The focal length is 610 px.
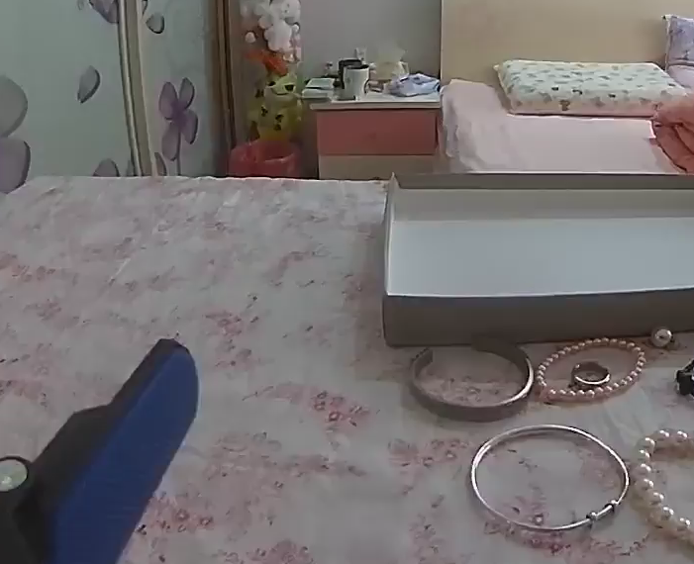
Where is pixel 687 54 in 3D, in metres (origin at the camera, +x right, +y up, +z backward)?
(1.326, 0.867, -1.991)

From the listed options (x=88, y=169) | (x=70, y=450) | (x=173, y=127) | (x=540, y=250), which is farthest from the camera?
(x=173, y=127)

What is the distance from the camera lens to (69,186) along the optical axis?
627mm

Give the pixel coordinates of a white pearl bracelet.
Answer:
(693,487)

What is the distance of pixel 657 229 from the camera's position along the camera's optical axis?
1.542 ft

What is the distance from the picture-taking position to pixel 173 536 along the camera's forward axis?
0.242 meters

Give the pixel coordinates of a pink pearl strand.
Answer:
(548, 392)

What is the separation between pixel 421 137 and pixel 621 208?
1673 mm

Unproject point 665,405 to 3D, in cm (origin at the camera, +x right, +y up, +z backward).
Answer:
(16.6, -7.2, -29.0)

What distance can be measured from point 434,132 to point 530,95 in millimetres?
383

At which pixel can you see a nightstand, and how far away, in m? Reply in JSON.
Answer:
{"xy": [373, 124], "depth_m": 2.120}

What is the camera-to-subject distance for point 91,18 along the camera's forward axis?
134.9 centimetres

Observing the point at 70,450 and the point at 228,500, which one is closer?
the point at 70,450

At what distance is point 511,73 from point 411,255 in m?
1.804

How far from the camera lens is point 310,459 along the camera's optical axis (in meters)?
0.285

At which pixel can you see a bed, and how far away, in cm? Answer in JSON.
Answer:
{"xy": [552, 136], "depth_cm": 167.8}

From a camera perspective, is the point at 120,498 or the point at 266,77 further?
the point at 266,77

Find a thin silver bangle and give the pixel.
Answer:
(548, 475)

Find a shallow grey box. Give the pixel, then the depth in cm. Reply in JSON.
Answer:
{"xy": [396, 319], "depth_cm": 35.1}

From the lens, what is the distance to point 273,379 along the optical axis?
1.113 ft

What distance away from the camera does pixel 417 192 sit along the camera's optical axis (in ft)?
1.719

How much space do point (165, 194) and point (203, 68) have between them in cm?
174.4

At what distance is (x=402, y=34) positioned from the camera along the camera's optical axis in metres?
2.278
